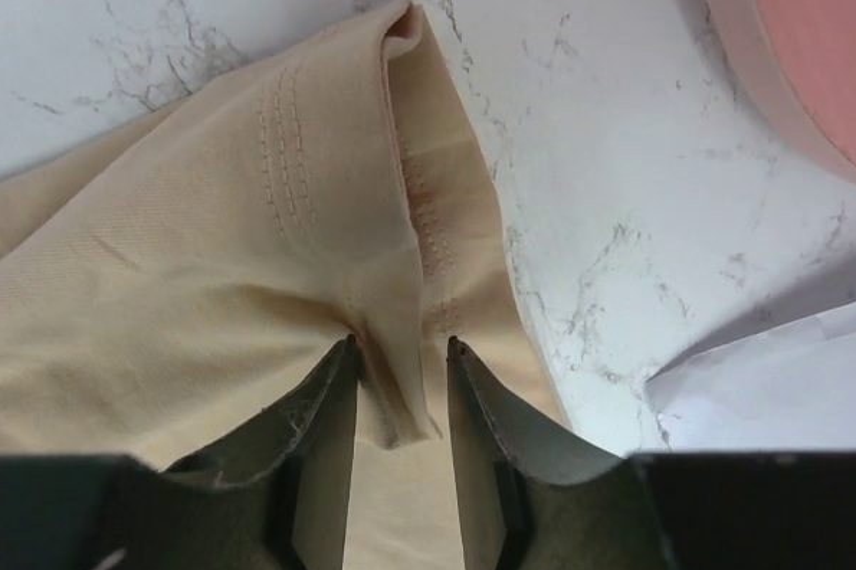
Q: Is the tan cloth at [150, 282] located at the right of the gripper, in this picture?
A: No
